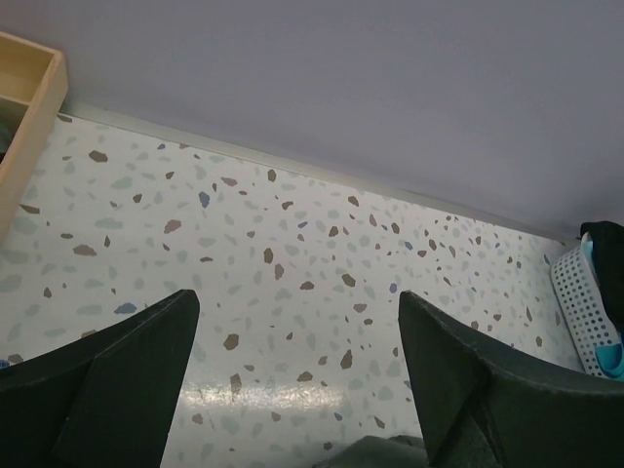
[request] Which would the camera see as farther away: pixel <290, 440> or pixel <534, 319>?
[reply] My answer is pixel <534, 319>.
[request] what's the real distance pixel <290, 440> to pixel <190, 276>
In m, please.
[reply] 0.200 meters or so.
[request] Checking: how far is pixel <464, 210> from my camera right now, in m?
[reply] Estimated at 0.681 meters.
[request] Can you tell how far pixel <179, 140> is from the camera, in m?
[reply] Looks like 0.489 meters.
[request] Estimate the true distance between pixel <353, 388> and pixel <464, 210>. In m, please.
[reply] ~0.397 meters
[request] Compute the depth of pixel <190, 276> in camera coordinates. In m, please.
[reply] The depth is 0.413 meters.
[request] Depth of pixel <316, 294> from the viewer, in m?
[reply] Around 0.472 meters.
